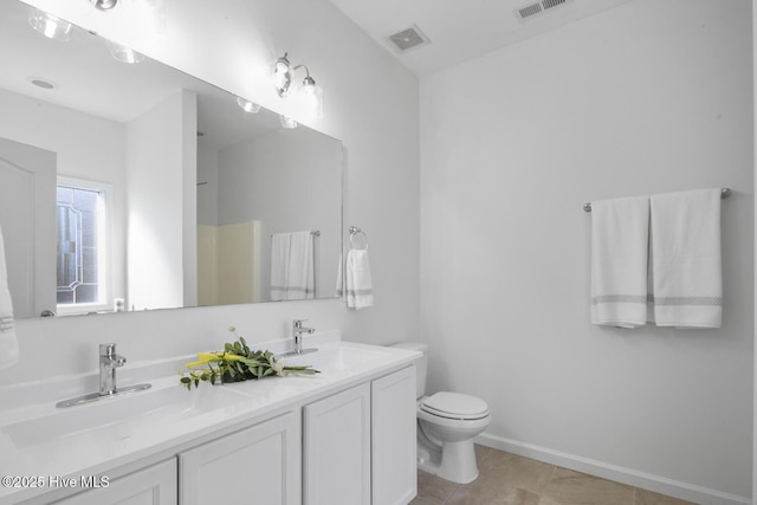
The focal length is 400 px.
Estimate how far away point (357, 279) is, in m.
2.262
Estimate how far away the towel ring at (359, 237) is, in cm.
236.8
